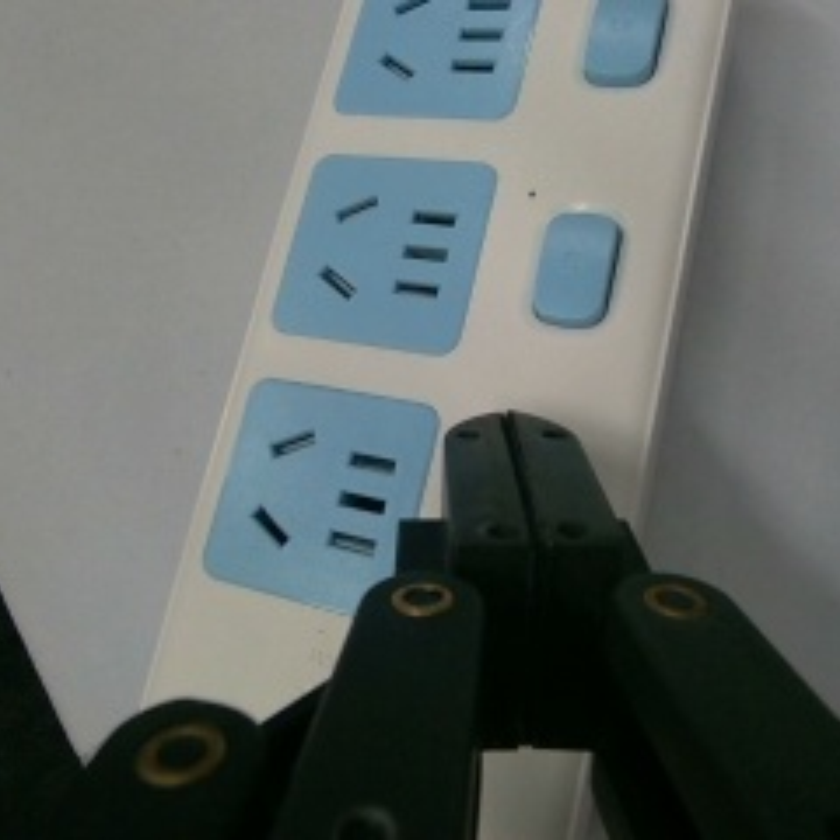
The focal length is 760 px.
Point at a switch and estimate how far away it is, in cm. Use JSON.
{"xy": [582, 236], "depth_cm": 11.7}
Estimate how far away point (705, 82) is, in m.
0.119
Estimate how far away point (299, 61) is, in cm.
18.1
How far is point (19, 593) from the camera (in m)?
0.169
